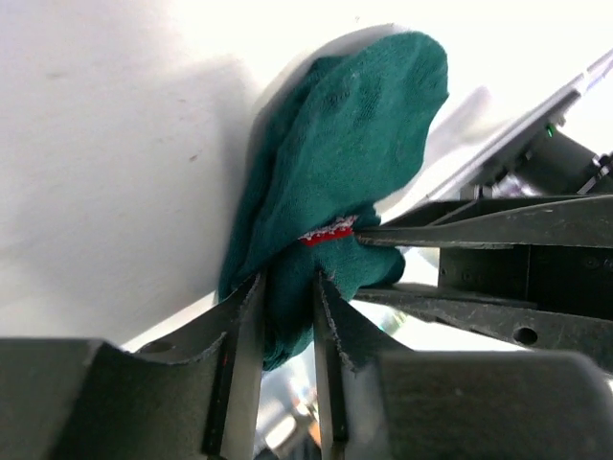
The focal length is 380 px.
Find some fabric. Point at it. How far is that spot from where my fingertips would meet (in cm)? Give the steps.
Where the fingertips would meet: at (290, 277), depth ≈ 14.9 cm
Fabric: at (343, 144), depth ≈ 11.8 cm
Ahead = object depth − fingertip depth = 11.8 − 14.9 = -3.1 cm
Right of the fingertips ≈ 1.8 cm
Down from the fingertips ≈ -4.6 cm
Distance = √(ahead² + right² + down²) = √((-3.1)² + 1.8² + (-4.6)²) = 5.8 cm
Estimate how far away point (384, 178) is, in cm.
15.3
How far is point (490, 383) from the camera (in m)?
0.03
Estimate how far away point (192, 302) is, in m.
0.14
